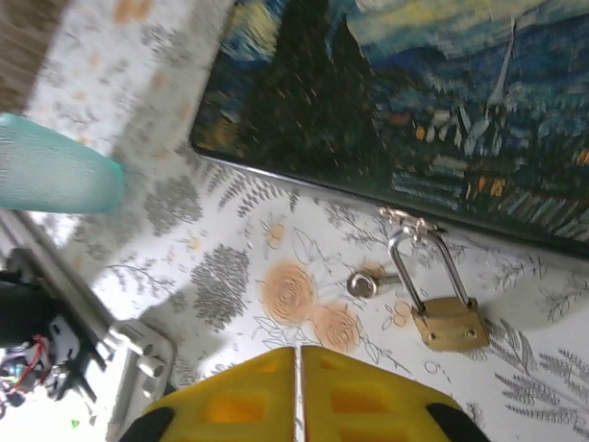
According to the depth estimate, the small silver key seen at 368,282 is 0.218 meters from the camera.
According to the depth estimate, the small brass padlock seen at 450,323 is 0.171 meters from the camera.
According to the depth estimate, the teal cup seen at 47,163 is 0.300 meters from the camera.
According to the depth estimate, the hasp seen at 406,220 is 0.136 meters from the camera.
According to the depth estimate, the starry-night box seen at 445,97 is 0.128 meters from the camera.
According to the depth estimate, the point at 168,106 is 0.348 meters from the camera.
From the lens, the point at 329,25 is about 0.159 meters away.
